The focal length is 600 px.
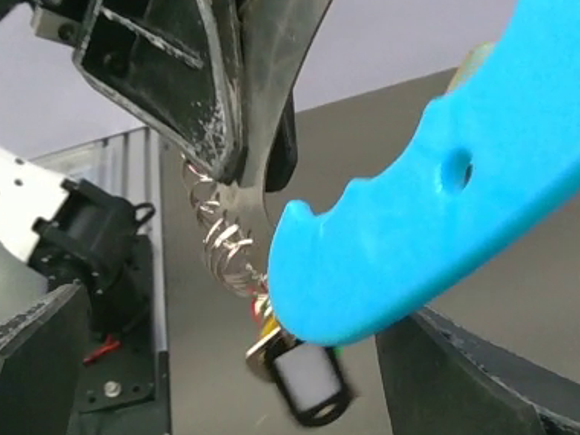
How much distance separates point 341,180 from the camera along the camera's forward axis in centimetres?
65.3

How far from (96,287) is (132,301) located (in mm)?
70

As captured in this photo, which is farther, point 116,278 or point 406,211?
point 116,278

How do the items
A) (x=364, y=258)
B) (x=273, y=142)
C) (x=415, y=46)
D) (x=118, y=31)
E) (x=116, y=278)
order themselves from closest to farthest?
(x=364, y=258) < (x=273, y=142) < (x=118, y=31) < (x=116, y=278) < (x=415, y=46)

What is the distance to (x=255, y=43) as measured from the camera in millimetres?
162

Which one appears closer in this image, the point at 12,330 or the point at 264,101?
the point at 12,330

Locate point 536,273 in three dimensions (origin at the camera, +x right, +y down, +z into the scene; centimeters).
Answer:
(20.9, 4.8, 52.5)

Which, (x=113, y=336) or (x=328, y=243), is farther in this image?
(x=113, y=336)

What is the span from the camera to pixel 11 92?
2.369ft

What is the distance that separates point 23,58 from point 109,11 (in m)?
0.58

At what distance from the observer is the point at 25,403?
0.10 metres

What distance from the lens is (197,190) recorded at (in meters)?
0.18

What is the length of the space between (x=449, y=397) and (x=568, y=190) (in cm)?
4.4

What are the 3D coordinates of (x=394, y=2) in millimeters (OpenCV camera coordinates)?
(125, -259, 729)

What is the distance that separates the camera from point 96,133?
2.589 feet

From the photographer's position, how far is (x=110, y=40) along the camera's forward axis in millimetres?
198

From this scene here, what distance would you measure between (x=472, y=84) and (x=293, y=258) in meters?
0.05

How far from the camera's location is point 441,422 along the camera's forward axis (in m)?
0.10

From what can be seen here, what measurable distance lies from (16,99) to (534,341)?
64.1 centimetres

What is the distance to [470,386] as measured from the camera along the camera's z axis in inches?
3.61

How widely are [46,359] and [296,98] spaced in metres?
0.71

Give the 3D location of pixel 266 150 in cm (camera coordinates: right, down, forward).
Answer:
(-0.6, -1.7, 15.6)

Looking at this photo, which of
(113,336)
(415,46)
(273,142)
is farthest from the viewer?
(415,46)
